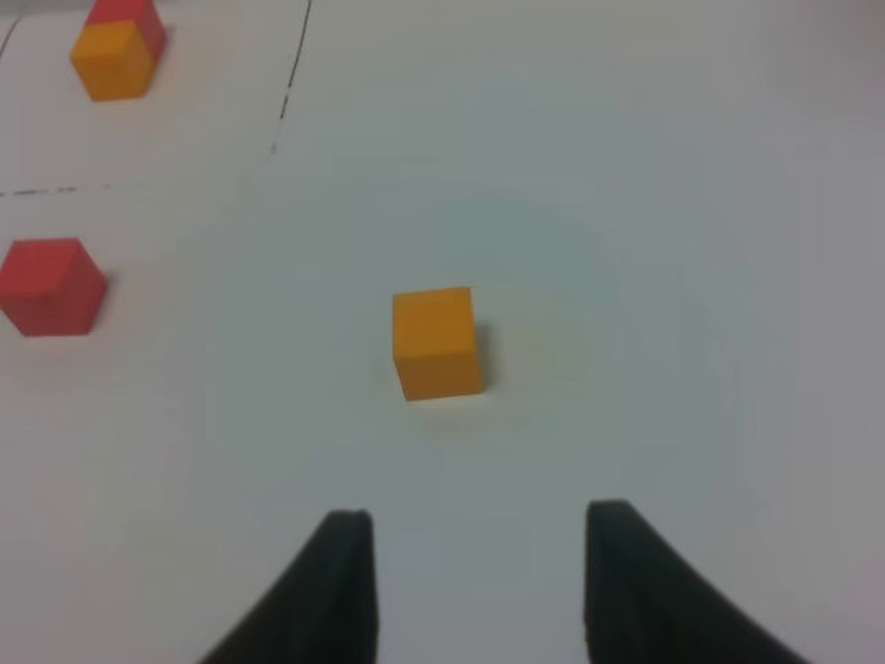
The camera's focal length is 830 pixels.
Looking at the orange cube near <439, 342>, how wide is it? Roughly is fine. Reply in plain English. Answer: Somewhere near 40 mm.
Estimate how far from the lens the whole template near <118, 47> is. Roughly is fine. Reply in plain English. Answer: The camera is 592 mm from the whole template near <118, 47>.
Please report the distance between the lens and the orange cube near <439, 342>. Roughly is fine. Reply in plain English. Answer: Approximately 391 mm.
